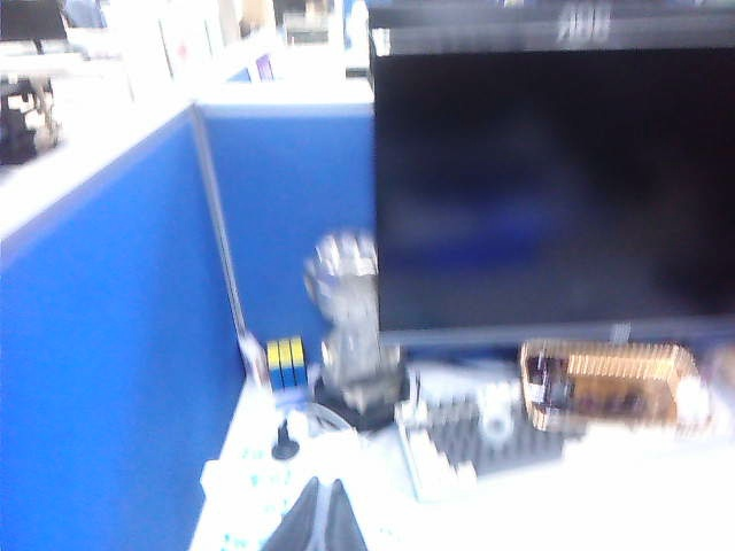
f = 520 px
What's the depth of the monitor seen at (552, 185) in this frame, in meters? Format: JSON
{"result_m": 0.564}
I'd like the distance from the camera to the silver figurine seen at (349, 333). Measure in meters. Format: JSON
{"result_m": 0.714}
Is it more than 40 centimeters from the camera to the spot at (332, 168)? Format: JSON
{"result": true}
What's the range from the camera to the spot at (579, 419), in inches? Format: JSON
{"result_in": 27.2}
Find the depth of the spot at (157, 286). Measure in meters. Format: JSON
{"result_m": 0.554}
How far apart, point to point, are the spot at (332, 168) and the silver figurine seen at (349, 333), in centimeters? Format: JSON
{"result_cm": 22.8}
